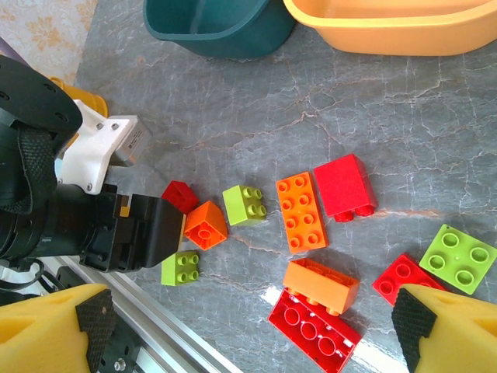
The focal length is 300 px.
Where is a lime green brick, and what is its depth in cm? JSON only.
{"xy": [245, 210], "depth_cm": 25.8}
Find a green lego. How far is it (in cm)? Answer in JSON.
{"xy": [456, 256], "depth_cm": 18.5}
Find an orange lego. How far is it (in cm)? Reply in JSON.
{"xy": [304, 227], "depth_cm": 25.0}
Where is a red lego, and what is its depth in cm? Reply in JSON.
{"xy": [324, 338], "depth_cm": 22.1}
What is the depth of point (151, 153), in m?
0.382
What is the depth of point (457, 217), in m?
0.203
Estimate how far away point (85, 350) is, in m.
0.079
